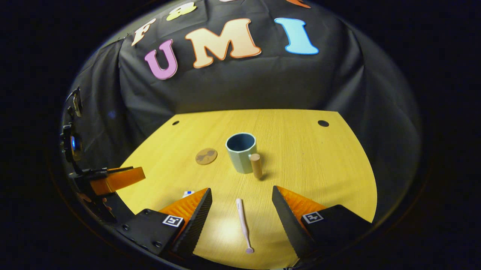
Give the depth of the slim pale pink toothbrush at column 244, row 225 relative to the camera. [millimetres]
189mm.

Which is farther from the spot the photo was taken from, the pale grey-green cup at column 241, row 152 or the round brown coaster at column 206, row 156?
The round brown coaster.

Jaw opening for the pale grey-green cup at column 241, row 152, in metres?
0.061m.

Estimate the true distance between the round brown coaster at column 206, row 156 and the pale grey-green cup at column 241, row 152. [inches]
7.4in.

